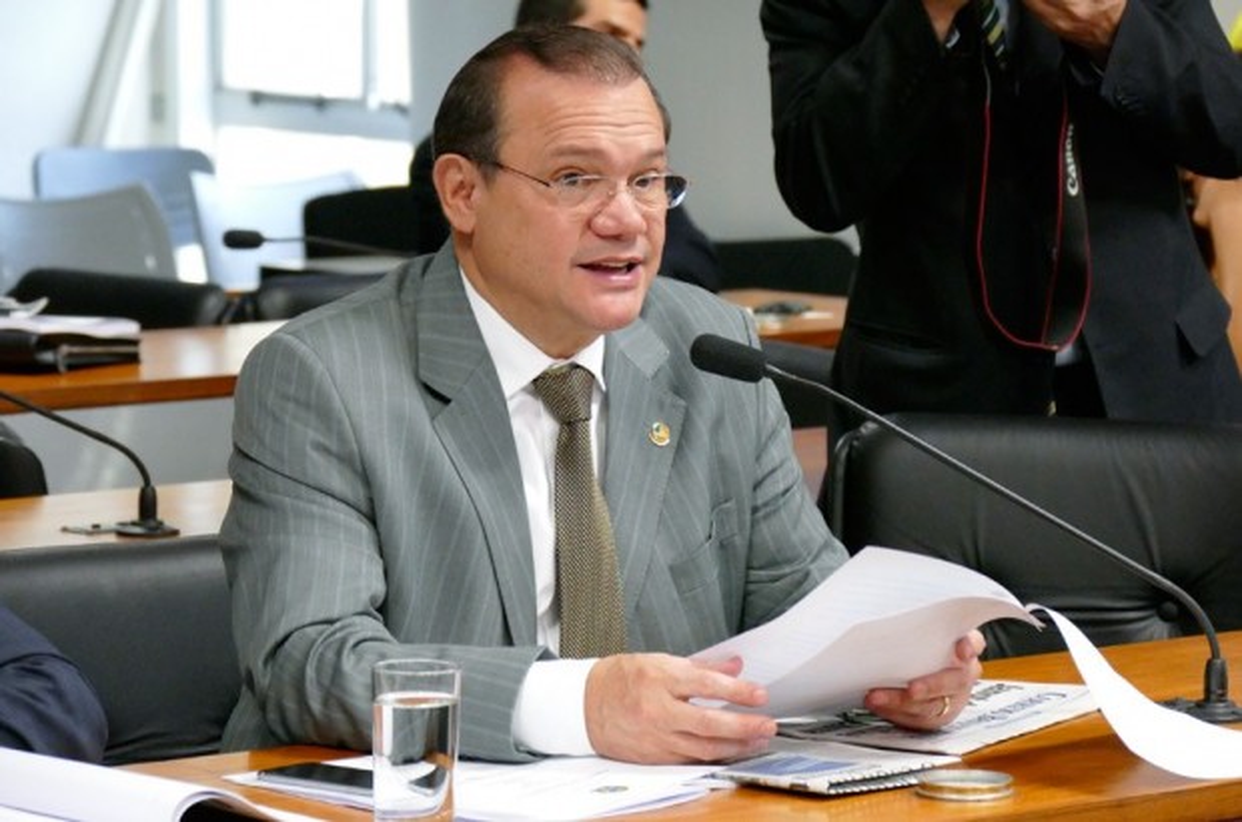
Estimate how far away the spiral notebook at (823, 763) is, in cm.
386.1
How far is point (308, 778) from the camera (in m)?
3.826
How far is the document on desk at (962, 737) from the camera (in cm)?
427.7
